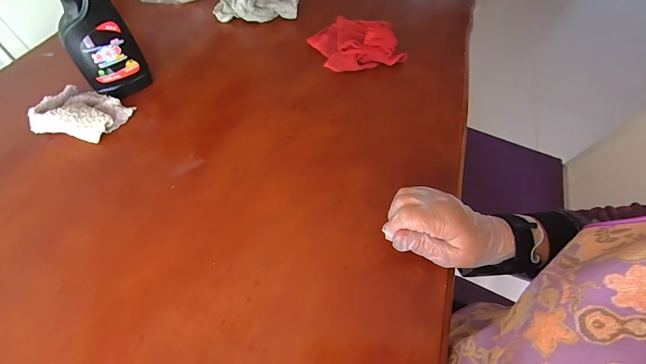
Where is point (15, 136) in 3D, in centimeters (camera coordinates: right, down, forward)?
(-46.0, -6.8, 44.0)

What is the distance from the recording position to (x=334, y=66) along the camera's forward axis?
0.538 meters

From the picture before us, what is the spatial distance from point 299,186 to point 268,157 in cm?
6.7

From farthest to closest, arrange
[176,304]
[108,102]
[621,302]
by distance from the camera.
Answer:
[108,102] → [176,304] → [621,302]

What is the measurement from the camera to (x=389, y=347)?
30.1 centimetres

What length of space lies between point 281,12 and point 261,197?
42.7 cm

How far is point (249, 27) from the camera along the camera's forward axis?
0.623m

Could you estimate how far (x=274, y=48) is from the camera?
574 mm

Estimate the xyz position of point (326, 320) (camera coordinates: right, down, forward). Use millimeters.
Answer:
(3, 144, 315)

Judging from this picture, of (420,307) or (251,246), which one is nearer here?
(420,307)

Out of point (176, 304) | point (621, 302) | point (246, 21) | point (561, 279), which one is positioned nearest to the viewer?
point (621, 302)

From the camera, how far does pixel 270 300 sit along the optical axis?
32.1 centimetres

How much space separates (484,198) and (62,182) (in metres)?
1.034

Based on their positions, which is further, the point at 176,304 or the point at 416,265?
the point at 416,265

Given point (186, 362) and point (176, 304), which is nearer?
point (186, 362)

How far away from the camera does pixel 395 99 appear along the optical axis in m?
0.513

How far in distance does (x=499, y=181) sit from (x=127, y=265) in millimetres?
967

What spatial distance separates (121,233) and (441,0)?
802 millimetres

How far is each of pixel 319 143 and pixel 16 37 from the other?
3.317ft

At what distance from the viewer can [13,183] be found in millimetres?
393

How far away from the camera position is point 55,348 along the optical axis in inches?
11.37

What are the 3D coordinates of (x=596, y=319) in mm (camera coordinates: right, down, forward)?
(171, 86, 194)

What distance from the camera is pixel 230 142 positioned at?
44.0 centimetres
